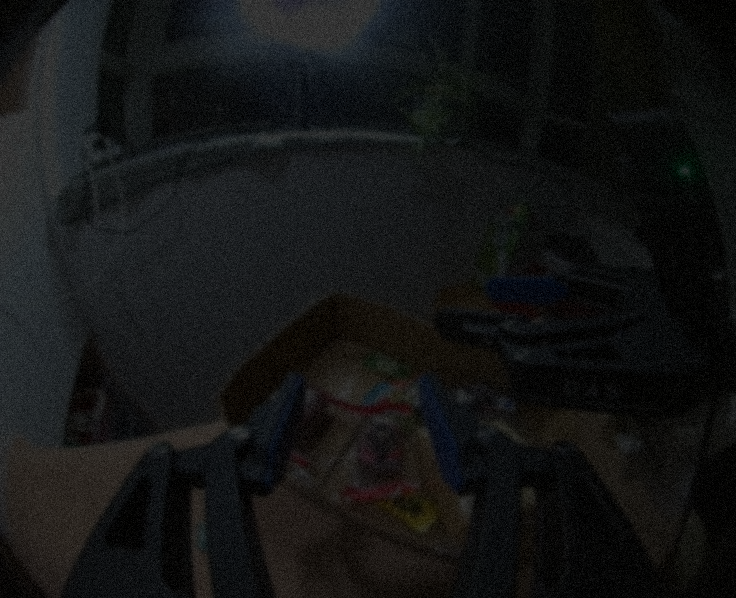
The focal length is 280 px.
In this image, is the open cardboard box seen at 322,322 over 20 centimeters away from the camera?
yes
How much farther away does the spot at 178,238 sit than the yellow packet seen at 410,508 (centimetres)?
28
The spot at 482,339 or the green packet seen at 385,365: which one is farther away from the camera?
green packet seen at 385,365
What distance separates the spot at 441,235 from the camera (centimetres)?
73
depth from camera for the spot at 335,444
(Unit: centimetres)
21
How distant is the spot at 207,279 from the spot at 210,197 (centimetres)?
18
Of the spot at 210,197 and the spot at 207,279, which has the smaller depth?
spot at 210,197
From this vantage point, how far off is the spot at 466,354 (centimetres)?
25
